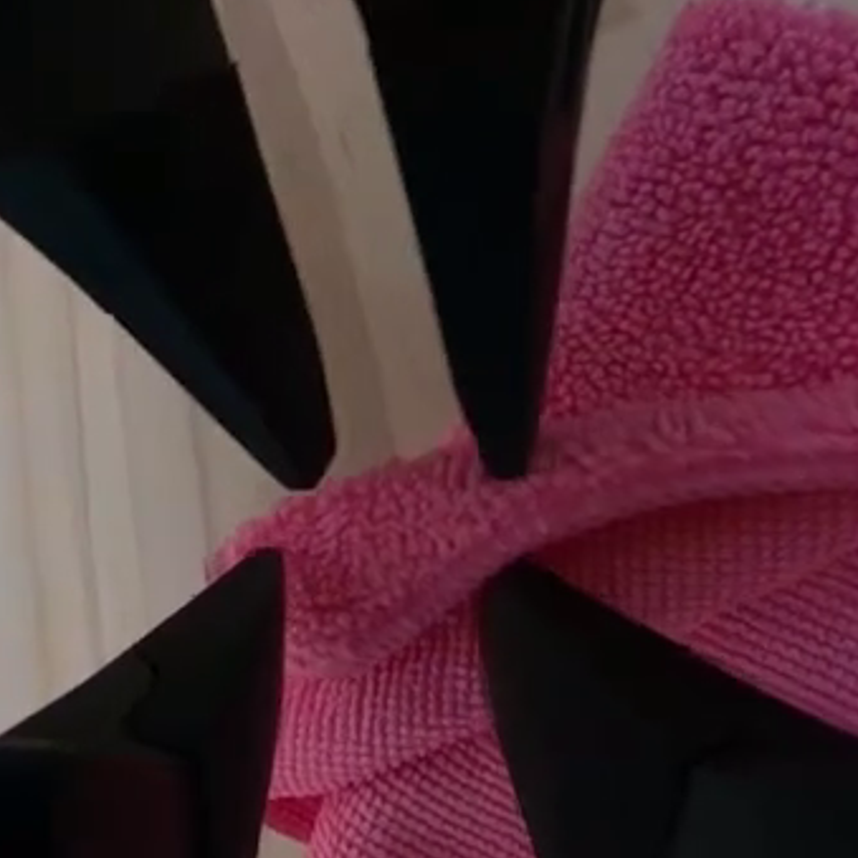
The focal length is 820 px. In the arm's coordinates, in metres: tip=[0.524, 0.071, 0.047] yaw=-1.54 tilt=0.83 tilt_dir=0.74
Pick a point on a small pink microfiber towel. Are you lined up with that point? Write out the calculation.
Small pink microfiber towel: pixel (826, 487)
Going straight down, the gripper lands at: (431, 599)
Gap right in the picture: about 0.049 m
Gap up in the picture: about 0.014 m
Picture right, in the arm's axes = (cos(yaw), sin(yaw)) = (cos(-1.54), sin(-1.54)) = (0.031, -1.000)
Picture up, in the arm's axes = (-sin(yaw), cos(yaw)) = (1.000, 0.031)
Move = gap right * picture right + gap up * picture up = 0.049 * (0.031, -1.000) + 0.014 * (1.000, 0.031) = (0.016, -0.049) m
New position = tip + move = (0.524, 0.071) + (0.016, -0.049) = (0.540, 0.022) m
Length of the move = sqrt(0.016^2 + (-0.049)^2) = 0.052 m
Lined up (within 0.02 m)? 0.052 >= 0.02, so no
